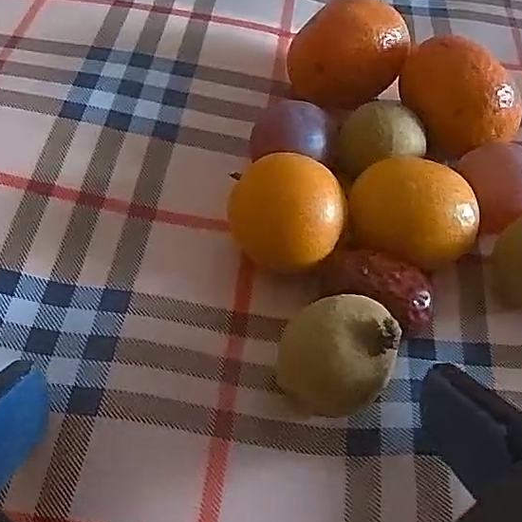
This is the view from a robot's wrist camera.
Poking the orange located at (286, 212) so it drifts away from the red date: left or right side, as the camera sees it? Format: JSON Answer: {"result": "right"}
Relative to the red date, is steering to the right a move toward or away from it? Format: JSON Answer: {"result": "toward"}
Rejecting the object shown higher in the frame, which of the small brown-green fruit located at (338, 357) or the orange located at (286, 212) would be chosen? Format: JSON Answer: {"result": "the small brown-green fruit"}
